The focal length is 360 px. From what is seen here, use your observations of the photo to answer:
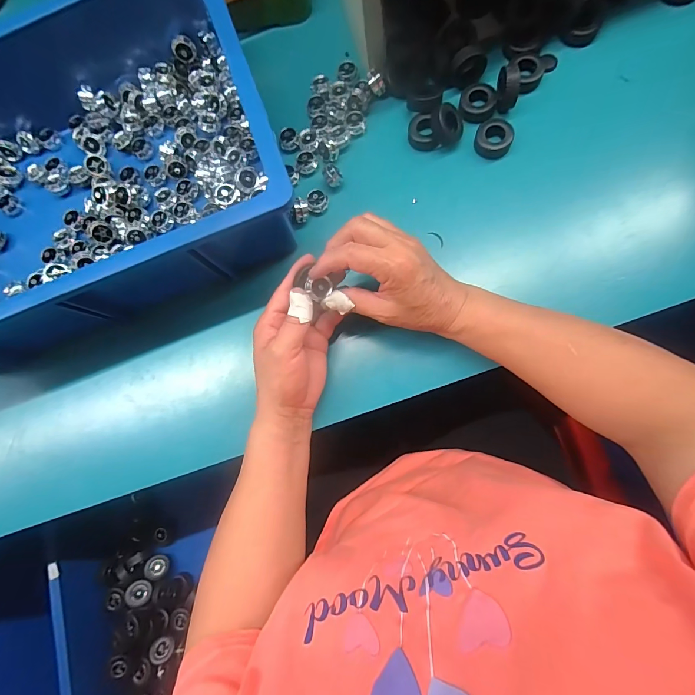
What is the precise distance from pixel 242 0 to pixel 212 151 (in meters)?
0.201

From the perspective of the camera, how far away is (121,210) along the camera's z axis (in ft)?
1.349

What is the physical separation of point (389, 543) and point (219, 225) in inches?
11.27

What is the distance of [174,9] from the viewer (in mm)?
417

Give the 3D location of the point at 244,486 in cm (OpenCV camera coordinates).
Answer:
(-9.1, 12.2, 31.8)

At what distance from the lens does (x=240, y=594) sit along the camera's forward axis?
28.8cm

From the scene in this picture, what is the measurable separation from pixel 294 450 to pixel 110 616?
542 millimetres

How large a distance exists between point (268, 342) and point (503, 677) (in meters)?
0.253

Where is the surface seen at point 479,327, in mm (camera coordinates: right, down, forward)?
(112, -17, 306)

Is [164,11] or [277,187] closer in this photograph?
[277,187]

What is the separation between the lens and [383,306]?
1.020 ft

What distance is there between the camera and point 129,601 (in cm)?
57.0

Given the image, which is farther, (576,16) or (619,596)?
(576,16)

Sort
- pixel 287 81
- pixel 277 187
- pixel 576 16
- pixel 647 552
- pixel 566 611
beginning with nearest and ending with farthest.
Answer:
pixel 566 611, pixel 647 552, pixel 277 187, pixel 576 16, pixel 287 81

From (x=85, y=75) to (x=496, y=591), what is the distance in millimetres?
658

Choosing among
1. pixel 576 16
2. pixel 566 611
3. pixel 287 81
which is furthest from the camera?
pixel 287 81

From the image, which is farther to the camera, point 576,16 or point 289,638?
point 576,16

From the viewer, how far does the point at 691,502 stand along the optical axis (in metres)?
0.222

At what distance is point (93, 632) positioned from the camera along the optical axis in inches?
22.27

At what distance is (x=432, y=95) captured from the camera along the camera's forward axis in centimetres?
41.9

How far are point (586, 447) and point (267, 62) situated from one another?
0.737m

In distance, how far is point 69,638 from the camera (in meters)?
0.544

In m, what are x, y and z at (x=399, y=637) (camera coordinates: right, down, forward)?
(0.028, 0.155, 0.193)
